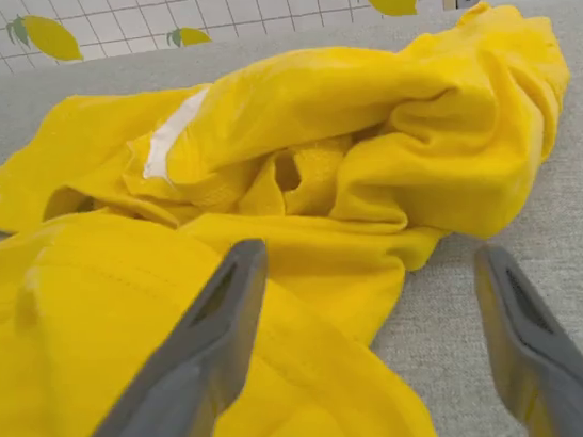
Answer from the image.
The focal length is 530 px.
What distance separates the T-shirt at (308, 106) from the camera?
Approx. 15 cm.

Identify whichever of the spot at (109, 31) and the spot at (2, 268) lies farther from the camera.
The spot at (109, 31).

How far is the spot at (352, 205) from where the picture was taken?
Approx. 15 cm.

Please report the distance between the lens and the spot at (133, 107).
Approx. 26 cm.

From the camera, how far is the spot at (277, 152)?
Approx. 16 cm.

